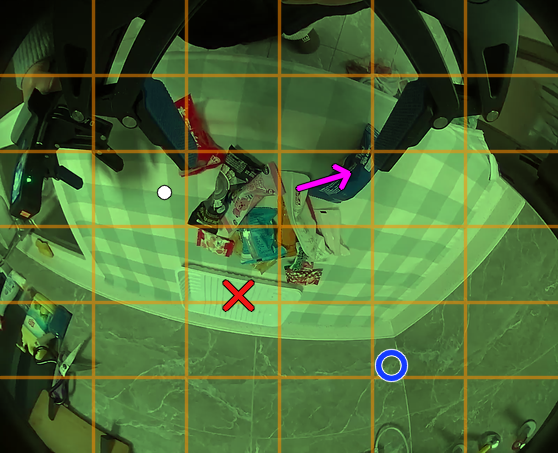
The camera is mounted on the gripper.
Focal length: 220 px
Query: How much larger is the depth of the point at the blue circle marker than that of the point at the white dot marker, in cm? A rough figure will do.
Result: 22 cm
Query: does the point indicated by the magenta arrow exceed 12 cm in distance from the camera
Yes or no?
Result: Yes
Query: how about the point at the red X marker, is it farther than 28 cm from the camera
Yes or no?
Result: Yes
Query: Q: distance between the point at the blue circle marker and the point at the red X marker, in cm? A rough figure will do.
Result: 54 cm
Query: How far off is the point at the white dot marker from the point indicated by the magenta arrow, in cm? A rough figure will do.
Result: 29 cm
